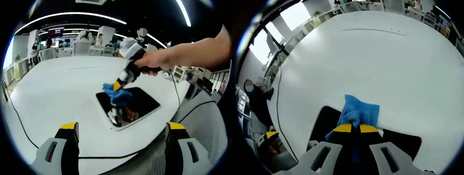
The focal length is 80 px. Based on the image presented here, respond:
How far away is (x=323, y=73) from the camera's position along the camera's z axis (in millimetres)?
206

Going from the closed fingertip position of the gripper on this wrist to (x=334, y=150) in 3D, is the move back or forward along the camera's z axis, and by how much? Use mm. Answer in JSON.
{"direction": "back", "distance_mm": 79}

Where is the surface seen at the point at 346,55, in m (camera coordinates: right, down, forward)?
(-0.017, -0.098, 0.212)

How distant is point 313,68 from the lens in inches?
8.98

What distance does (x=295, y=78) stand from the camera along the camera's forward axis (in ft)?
0.785

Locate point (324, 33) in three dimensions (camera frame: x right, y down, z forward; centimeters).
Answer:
(-16.5, -34.3, 35.6)

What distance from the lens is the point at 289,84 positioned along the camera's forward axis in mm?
243

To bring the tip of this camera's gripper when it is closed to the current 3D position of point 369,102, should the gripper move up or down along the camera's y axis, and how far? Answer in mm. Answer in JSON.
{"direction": "up", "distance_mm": 29}

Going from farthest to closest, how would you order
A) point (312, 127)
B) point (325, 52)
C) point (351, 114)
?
point (325, 52) → point (312, 127) → point (351, 114)

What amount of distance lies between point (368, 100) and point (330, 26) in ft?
1.804

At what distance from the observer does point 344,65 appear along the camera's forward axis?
198 millimetres

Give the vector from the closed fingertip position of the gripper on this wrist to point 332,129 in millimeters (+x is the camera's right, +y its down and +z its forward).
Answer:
(-50, 25, 8)

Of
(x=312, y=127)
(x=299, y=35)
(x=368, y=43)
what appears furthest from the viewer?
(x=299, y=35)

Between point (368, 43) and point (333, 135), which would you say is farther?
point (368, 43)

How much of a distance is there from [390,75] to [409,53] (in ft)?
0.409

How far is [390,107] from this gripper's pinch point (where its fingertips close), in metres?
0.067

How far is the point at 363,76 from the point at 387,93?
64 mm

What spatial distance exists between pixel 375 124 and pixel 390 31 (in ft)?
1.165

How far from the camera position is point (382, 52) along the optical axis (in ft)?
0.620

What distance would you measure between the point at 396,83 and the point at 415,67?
8.5 cm

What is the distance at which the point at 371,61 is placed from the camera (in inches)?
7.24

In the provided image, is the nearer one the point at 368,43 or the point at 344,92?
the point at 344,92

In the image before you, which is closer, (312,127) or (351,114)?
(351,114)

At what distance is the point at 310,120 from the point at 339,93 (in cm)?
10.3

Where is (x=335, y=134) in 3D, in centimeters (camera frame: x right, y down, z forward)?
(-1.8, 5.1, 7.5)

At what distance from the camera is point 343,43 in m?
0.249

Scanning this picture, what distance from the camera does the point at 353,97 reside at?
0.417 feet
